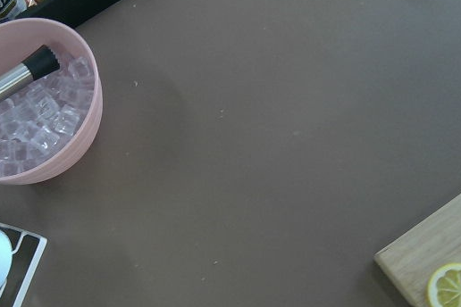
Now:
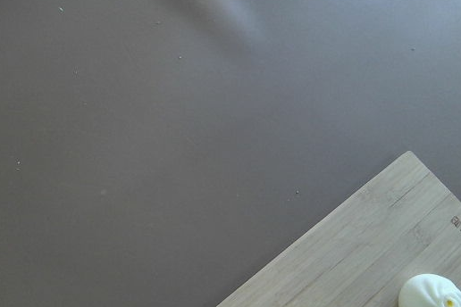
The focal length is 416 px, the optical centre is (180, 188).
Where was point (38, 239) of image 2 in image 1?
[243, 173]
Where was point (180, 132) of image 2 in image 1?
[365, 76]
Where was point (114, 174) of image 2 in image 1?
[304, 117]
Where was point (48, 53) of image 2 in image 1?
[239, 14]
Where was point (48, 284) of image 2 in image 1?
[254, 208]
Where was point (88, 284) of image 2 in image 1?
[287, 209]
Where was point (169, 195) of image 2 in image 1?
[356, 135]
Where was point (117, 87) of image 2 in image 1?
[302, 39]
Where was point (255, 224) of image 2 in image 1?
[444, 160]
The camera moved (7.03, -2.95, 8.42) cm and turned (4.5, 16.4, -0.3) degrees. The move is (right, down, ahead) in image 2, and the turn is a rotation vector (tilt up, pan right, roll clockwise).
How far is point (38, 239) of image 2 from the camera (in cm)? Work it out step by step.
Same point in image 1: (243, 173)
Lens distortion: small
With the camera's turn undone = (243, 173) rotated by (-4.5, -16.4, 0.3) degrees = (123, 206)
Parallax in x = 123 - 38 = 85 px
Pixels from centre = 123 - 180 = -57 px
Depth = (focal length * move right - pixels from centre * move ahead) / parallax = (416 * 7.03 - (-57) * 8.42) / 85 = (2924.48 - (-479.94)) / 85 = 3404.42 / 85 = 40.1 cm
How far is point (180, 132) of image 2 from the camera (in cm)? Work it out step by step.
Same point in image 1: (365, 76)
Lens distortion: small
With the camera's turn undone = (365, 76) rotated by (-4.5, -16.4, 0.3) degrees = (234, 118)
Parallax in x = 234 - 180 = 54 px
Pixels from centre = 234 - 180 = 54 px
Depth = (focal length * move right - pixels from centre * move ahead) / parallax = (416 * 7.03 - 54 * 8.42) / 54 = (2924.48 - 454.68) / 54 = 2469.8 / 54 = 45.7 cm
